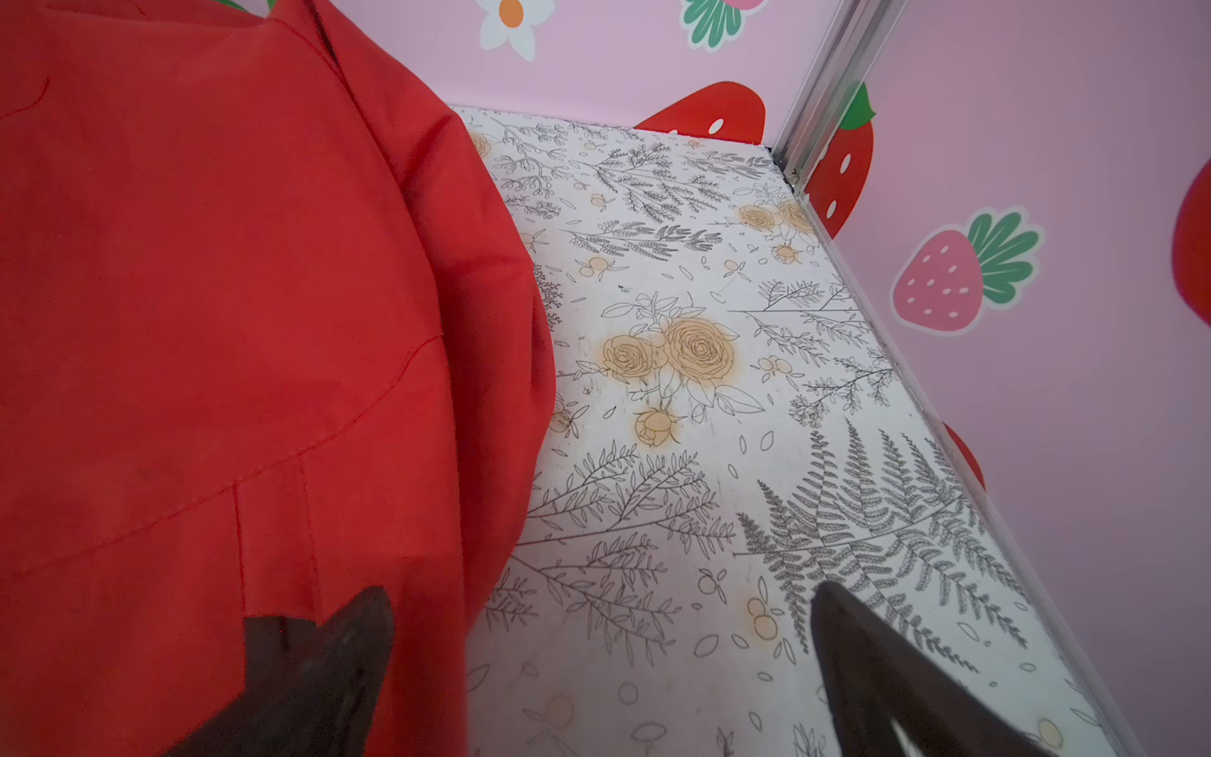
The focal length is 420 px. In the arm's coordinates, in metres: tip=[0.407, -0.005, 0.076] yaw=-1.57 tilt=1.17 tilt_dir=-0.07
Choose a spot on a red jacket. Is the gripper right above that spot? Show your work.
Red jacket: at (271, 306)
Going straight down, the gripper lands at: (569, 663)
Offset right in the picture ≈ -0.101 m
Offset up in the picture ≈ 0.071 m
Picture right, in the arm's axes = (cos(yaw), sin(yaw)) = (cos(-1.57), sin(-1.57)) = (0.001, -1.000)
Picture up, in the arm's axes = (-sin(yaw), cos(yaw)) = (1.000, 0.001)
Move = offset right × picture right + offset up × picture up = -0.101 × (0.001, -1.000) + 0.071 × (1.000, 0.001) = (0.071, 0.101) m
Target = tip + move = (0.407, -0.005) + (0.071, 0.101) = (0.478, 0.096) m
Length of the move = √(0.071² + 0.101²) = 0.123 m
Lined up (within 0.02 m)? 0.123 ≥ 0.02, so no
